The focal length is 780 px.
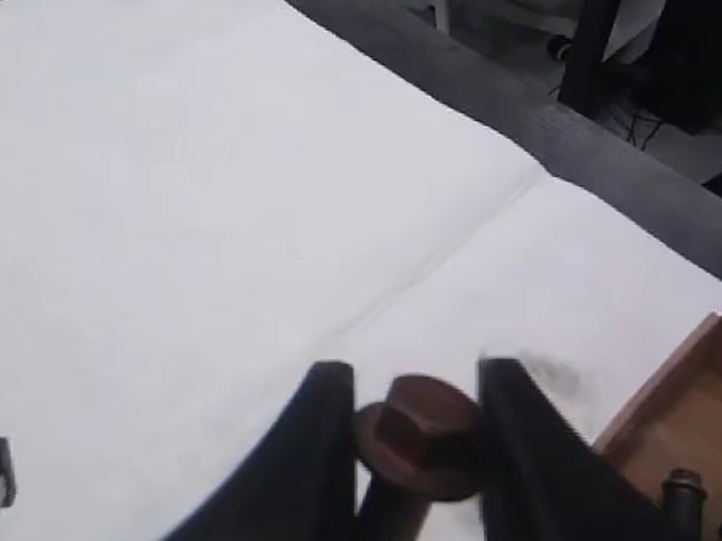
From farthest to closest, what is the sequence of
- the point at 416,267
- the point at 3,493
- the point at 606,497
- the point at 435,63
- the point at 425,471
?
1. the point at 435,63
2. the point at 416,267
3. the point at 3,493
4. the point at 425,471
5. the point at 606,497

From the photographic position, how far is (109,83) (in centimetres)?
56.8

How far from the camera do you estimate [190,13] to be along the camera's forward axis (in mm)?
622

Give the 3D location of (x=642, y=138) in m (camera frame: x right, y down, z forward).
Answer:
(0.592, -0.277, 1.601)

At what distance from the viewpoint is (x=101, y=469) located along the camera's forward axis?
15.56 inches

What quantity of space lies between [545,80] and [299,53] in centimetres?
123.1

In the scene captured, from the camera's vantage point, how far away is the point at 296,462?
9.0 cm

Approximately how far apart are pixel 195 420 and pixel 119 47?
1.050 feet

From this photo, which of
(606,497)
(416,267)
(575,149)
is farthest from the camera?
(575,149)

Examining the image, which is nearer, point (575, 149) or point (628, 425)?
point (628, 425)

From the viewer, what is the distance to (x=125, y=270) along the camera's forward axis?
0.468m

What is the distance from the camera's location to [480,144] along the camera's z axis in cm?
53.9

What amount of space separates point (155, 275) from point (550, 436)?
1.310 ft

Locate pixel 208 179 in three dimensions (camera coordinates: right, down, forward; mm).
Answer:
(-99, -60, 514)

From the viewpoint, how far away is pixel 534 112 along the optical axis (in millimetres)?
566

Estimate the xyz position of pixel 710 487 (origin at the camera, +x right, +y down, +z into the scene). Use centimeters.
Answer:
(17.4, 10.8, 39.3)

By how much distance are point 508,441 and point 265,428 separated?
0.327m

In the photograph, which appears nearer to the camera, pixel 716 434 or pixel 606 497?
pixel 606 497

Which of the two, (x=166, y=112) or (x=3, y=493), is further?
(x=166, y=112)

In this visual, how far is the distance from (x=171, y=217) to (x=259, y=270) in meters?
0.070

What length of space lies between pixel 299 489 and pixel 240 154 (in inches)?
18.22

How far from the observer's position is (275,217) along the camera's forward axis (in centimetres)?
49.6

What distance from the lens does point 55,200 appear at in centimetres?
49.9
